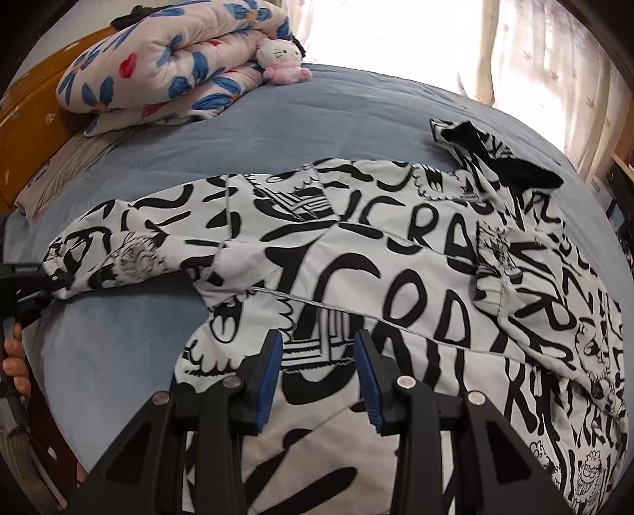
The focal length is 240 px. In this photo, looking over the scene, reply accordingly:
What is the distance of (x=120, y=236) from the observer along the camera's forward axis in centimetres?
17.9

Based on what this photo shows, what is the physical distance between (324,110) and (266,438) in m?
0.601

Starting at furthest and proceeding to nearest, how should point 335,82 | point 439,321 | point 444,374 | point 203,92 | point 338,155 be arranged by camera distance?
point 335,82 → point 203,92 → point 338,155 → point 439,321 → point 444,374

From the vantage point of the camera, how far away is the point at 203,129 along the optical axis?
44.1 cm

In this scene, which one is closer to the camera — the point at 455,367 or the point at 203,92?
the point at 455,367

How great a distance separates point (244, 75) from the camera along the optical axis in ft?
1.777

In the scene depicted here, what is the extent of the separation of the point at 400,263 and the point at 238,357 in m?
0.165

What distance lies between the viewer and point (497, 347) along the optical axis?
17.6 cm

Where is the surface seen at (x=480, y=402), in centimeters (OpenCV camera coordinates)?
(5.4, 4.3, 5.8)

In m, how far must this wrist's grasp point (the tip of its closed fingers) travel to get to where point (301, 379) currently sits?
0.056

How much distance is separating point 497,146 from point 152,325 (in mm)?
690

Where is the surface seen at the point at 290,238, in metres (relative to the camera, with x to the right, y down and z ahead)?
(-0.026, -0.032, 0.229)

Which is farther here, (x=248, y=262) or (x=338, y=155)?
(x=338, y=155)

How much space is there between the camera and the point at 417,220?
26.6 cm

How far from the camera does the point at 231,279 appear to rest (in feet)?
0.587

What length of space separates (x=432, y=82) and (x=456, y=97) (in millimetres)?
201

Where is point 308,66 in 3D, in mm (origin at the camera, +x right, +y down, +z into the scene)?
(-44, -950, 821)

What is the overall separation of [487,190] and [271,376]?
1.283 feet

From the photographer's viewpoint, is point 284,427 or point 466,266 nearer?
point 284,427

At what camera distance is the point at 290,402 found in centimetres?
14.9

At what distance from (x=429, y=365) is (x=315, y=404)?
0.297 feet

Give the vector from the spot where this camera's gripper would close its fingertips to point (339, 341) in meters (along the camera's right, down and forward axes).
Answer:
(0.015, 0.016, 0.050)

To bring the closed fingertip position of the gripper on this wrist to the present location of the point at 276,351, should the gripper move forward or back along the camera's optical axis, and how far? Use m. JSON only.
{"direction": "back", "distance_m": 0.028}

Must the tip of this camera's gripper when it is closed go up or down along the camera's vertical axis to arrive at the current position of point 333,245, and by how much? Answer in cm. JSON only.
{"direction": "up", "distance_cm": 6.2}

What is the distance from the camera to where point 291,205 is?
0.860 feet

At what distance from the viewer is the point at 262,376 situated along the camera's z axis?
3.14 inches

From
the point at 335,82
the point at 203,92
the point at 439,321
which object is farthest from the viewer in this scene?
the point at 335,82
